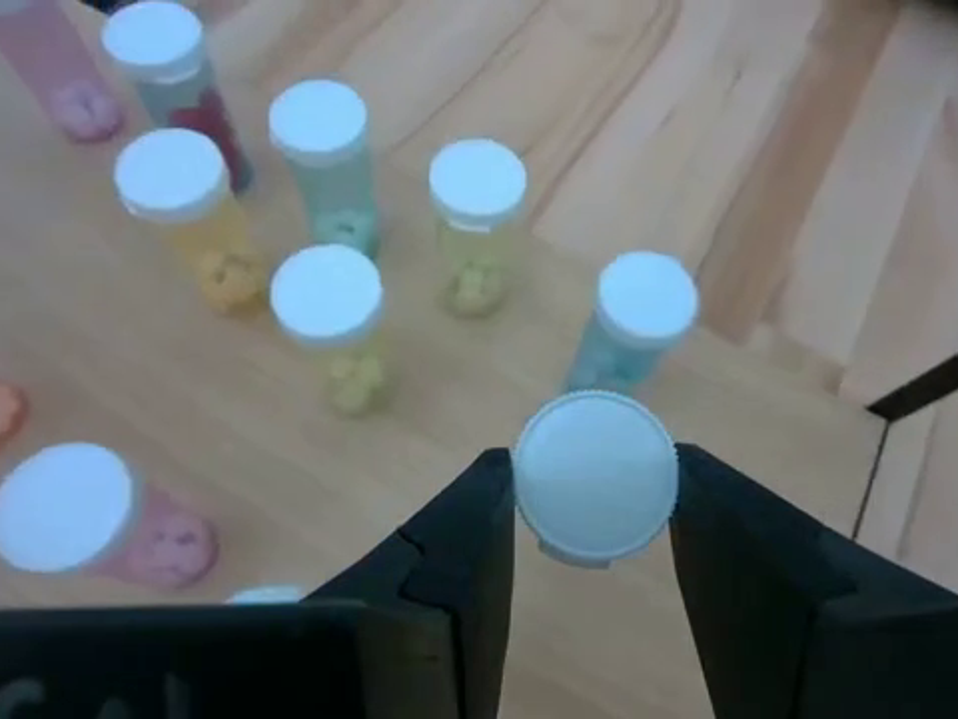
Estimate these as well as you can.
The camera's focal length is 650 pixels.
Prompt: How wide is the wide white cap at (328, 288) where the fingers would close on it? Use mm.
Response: 27

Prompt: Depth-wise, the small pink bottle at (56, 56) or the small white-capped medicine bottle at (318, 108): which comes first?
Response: small white-capped medicine bottle

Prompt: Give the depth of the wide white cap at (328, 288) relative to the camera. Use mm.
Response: 158

